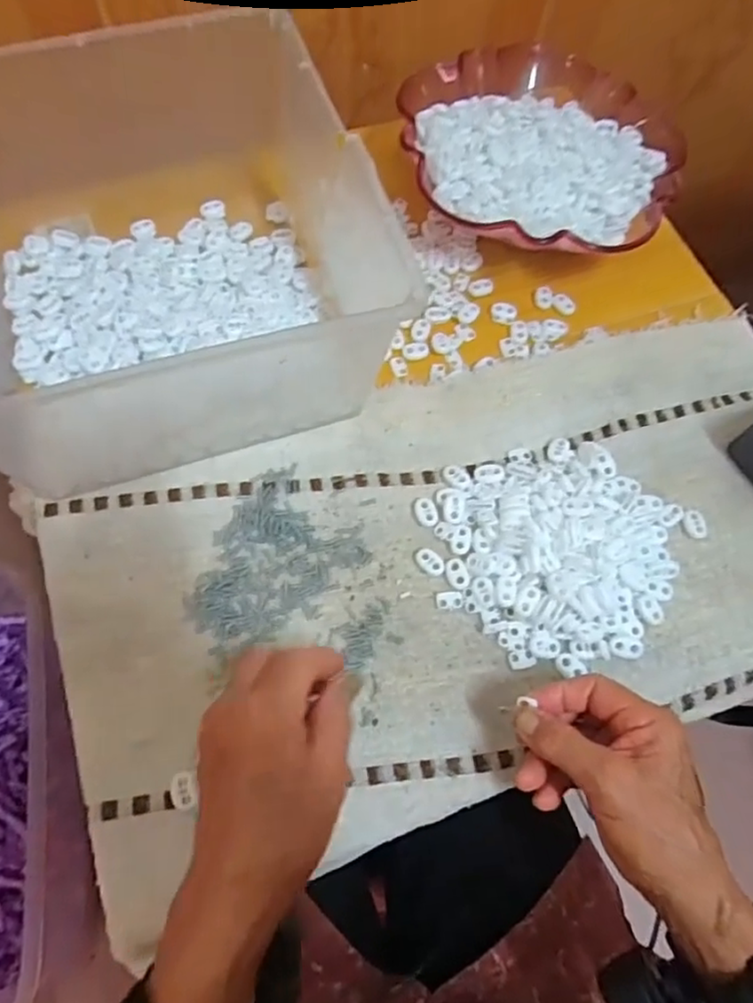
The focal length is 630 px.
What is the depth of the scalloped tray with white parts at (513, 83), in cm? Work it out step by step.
Edges: (404, 147), (685, 147)
Real size: about 25.6 cm
Apparent size = 685 - 404 = 281 px
Depth = focal length * real size / apparent size = 630 * 25.6 / 281 = 57.4 cm
